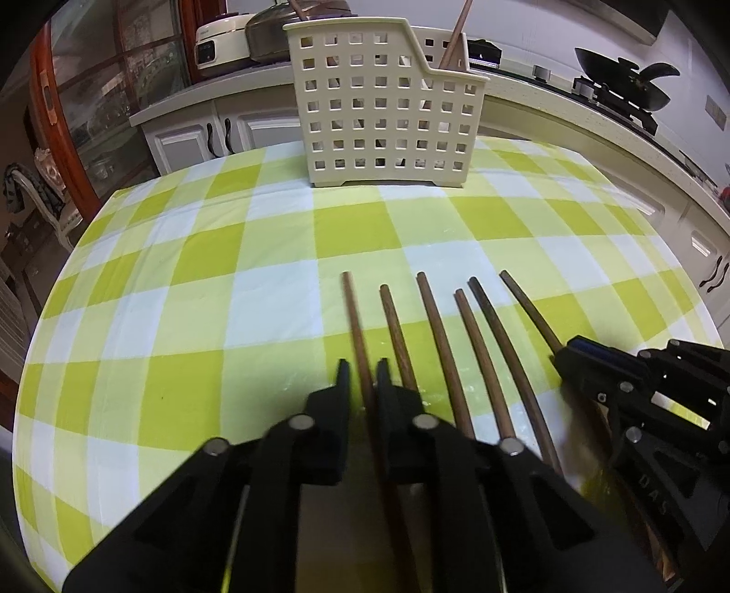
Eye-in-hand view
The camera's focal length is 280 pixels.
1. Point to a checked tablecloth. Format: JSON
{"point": [205, 273]}
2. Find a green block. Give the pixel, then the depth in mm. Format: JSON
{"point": null, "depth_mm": null}
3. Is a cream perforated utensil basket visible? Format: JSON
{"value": true}
